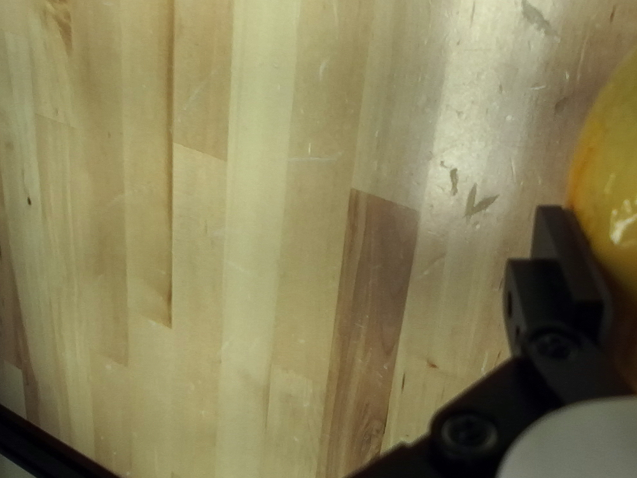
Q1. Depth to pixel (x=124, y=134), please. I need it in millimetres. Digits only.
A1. 376

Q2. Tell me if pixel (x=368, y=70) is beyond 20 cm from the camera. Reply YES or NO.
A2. YES

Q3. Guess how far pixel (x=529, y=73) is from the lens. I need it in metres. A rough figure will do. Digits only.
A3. 0.24

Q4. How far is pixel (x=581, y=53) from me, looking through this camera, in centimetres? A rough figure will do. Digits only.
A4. 23

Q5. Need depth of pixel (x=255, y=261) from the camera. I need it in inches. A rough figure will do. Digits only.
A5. 14

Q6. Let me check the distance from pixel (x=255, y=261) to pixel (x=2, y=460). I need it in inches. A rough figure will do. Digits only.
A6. 14

